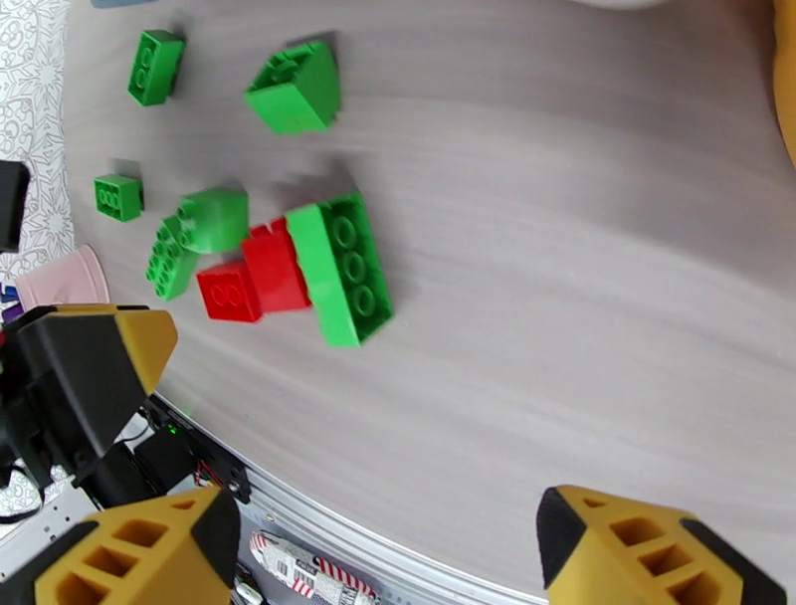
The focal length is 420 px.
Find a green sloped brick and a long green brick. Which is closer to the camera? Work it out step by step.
Green sloped brick: pixel (294, 93), depth ≈ 14.9 cm
Long green brick: pixel (329, 232), depth ≈ 16.9 cm
Comparison: 14.9 < 16.9
Closer to the camera: green sloped brick
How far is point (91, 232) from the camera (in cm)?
37.5
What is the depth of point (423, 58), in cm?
14.6
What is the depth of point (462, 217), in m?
0.17
